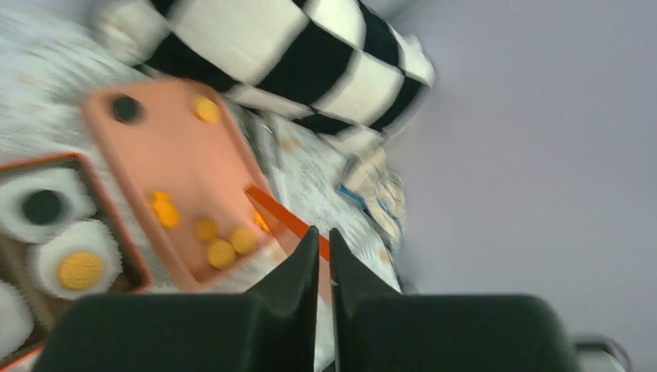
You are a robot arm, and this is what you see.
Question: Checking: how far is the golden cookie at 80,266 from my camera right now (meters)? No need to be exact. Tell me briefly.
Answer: Seen from the camera, the golden cookie at 80,266 lies at a depth of 0.42m.

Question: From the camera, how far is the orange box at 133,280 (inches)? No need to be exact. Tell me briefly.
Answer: The estimated depth of the orange box at 133,280 from the camera is 18in.

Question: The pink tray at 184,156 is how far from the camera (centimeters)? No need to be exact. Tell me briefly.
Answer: The pink tray at 184,156 sits 57cm from the camera.

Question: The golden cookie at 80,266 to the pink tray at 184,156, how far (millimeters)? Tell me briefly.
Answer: Going straight from the golden cookie at 80,266 to the pink tray at 184,156 covers 226mm.

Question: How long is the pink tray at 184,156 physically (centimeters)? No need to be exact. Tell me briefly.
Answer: The overall length of the pink tray at 184,156 works out to 34cm.

